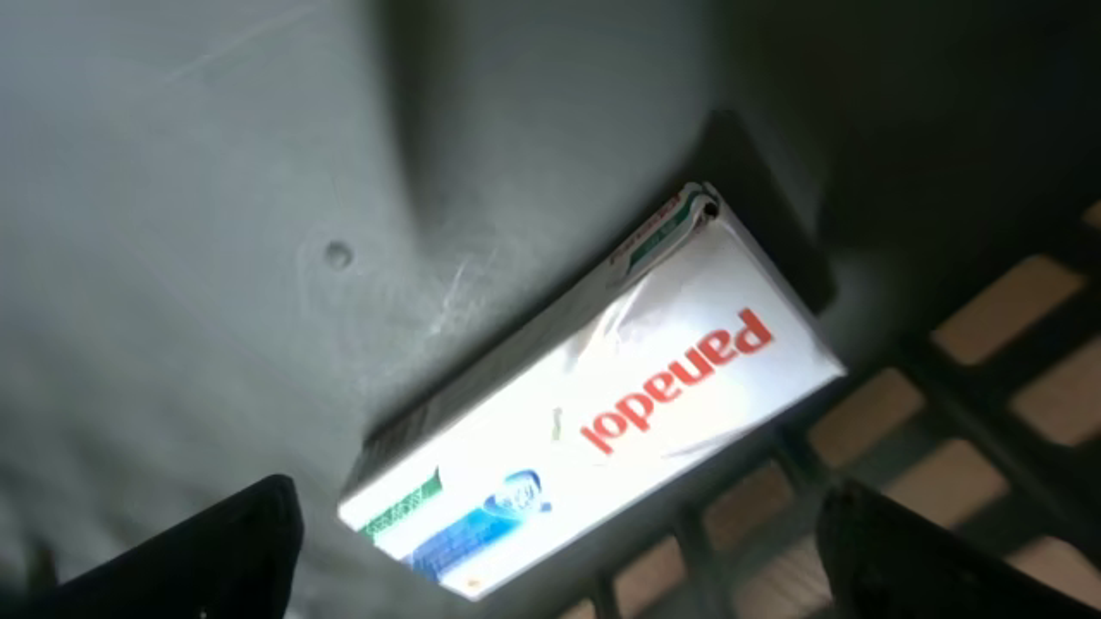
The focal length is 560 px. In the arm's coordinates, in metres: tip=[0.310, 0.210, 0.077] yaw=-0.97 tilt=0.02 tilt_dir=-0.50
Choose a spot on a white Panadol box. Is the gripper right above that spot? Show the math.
White Panadol box: at (601, 413)
Going straight down, the gripper lands at: (548, 388)
Error right in the picture ≈ 0.013 m
Error up in the picture ≈ -0.006 m
Picture right, in the arm's axes = (cos(yaw), sin(yaw)) = (cos(-0.97), sin(-0.97)) = (0.565, -0.825)
Picture up, in the arm's axes = (-sin(yaw), cos(yaw)) = (0.825, 0.565)
Move = error right * picture right + error up * picture up = 0.013 * (0.565, -0.825) + (-0.006) * (0.825, 0.565) = (0.002, -0.014) m
New position = tip + move = (0.310, 0.210) + (0.002, -0.014) = (0.312, 0.196) m
Distance to move = sqrt(0.002^2 + (-0.014)^2) = 0.014 m
Lined up (within 0.02 m)? 0.014 < 0.02, so yes
